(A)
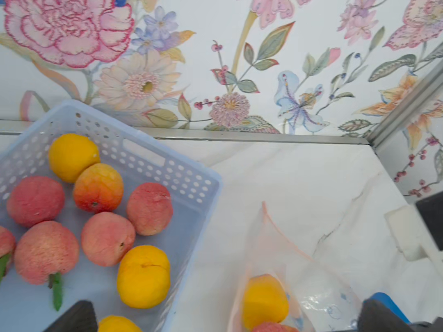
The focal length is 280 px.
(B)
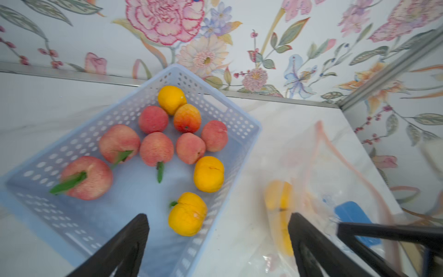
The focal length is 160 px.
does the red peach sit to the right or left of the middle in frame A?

Left

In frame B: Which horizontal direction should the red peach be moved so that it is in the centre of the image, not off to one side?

Right

